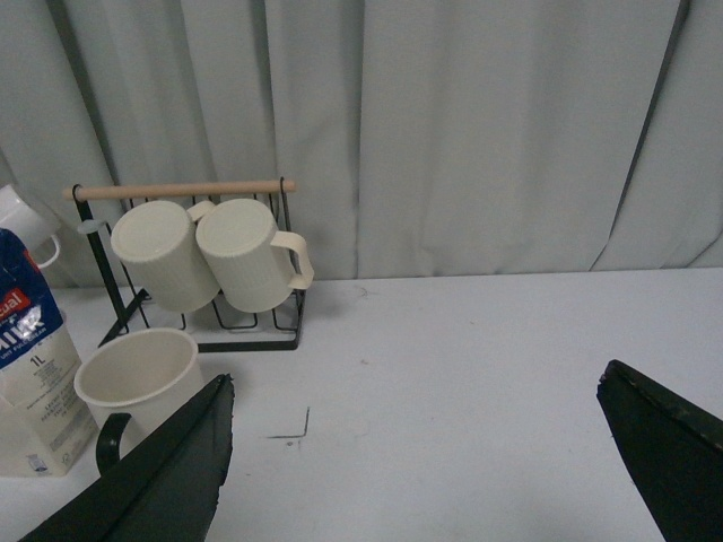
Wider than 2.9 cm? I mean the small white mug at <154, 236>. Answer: yes
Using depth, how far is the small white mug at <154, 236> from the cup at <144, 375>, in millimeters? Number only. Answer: 129
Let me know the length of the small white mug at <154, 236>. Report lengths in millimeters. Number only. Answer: 117
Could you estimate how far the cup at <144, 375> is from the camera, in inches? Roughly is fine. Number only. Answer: 16
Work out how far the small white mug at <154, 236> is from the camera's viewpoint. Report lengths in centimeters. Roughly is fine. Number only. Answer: 42
